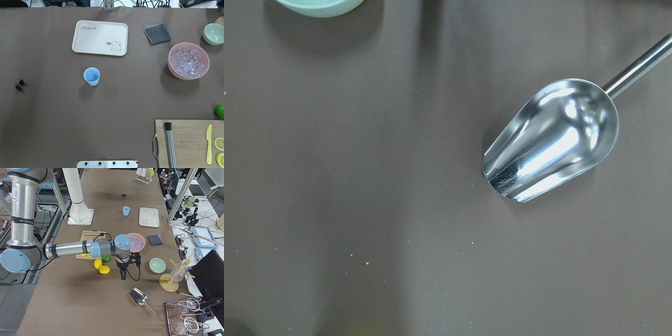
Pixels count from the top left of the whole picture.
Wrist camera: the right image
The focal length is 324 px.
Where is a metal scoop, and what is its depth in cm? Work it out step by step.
Location: (553, 139)
Edge pixels: (564, 79), (606, 156)
Apparent size = sqrt((606 - 564)^2 + (156 - 79)^2) = 88 px
True size ≈ 9.1 cm
Distance = focal length * true size / apparent size = 324 * 9.1 / 88 = 33.5 cm
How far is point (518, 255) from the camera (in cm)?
36.2
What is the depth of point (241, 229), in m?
0.35
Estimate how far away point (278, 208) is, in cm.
35.3
